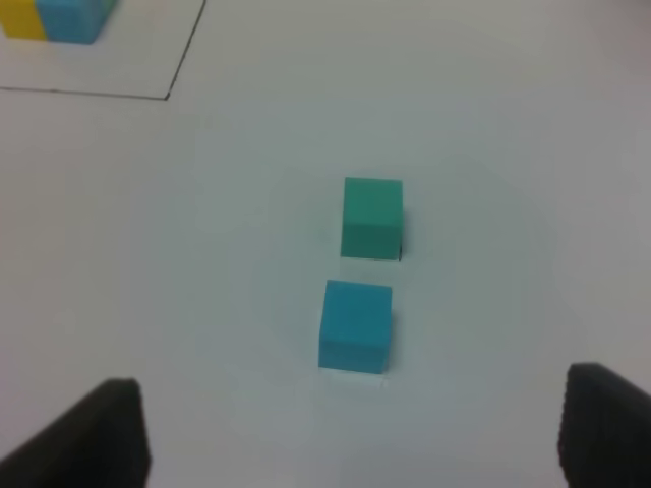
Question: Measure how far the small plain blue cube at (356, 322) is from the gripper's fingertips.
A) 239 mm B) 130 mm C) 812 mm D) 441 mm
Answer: A)

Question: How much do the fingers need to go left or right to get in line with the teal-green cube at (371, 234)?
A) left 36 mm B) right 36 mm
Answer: B)

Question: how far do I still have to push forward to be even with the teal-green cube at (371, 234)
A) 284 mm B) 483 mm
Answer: A)

